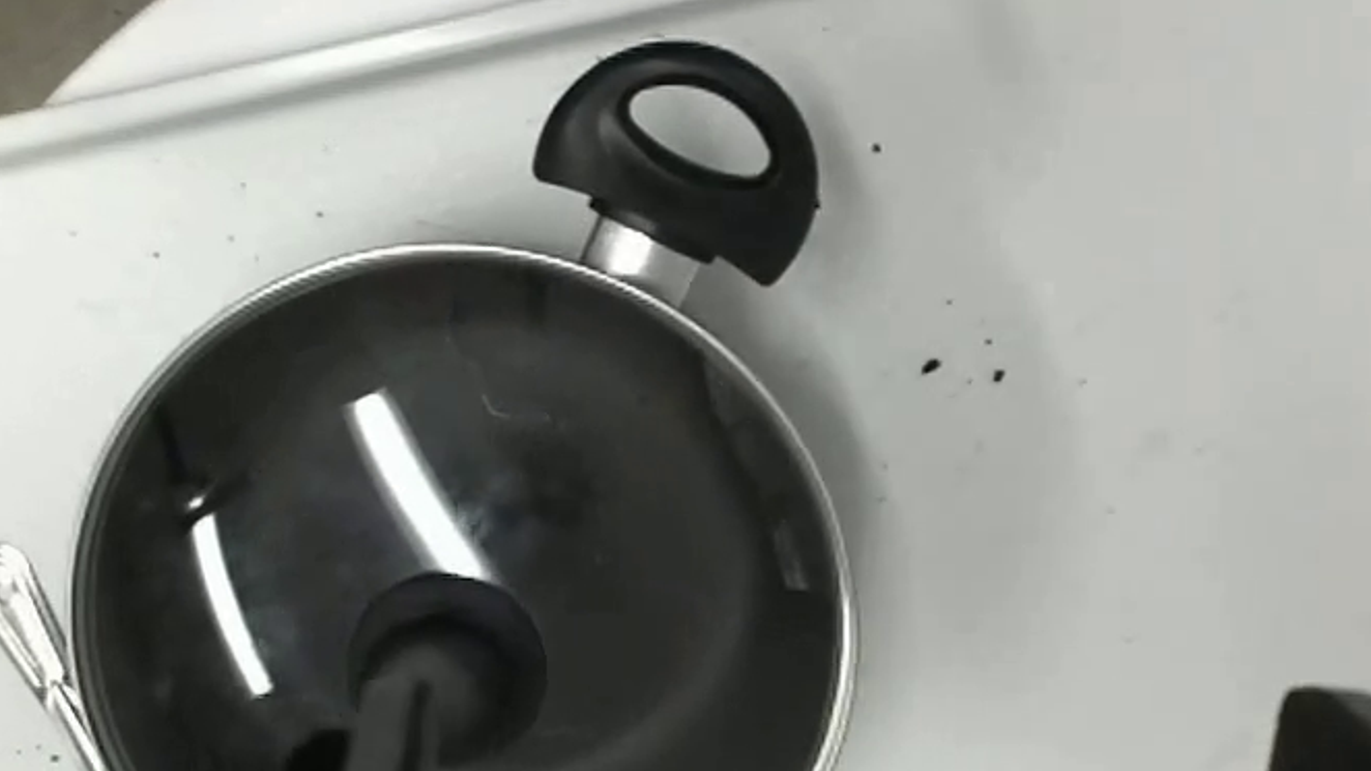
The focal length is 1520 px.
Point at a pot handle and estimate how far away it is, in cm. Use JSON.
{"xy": [736, 218], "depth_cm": 43.6}
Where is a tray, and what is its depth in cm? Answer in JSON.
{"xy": [1179, 79], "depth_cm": 51.6}
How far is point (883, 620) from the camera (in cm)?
58.1
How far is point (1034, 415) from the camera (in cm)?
55.3
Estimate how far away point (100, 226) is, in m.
0.56
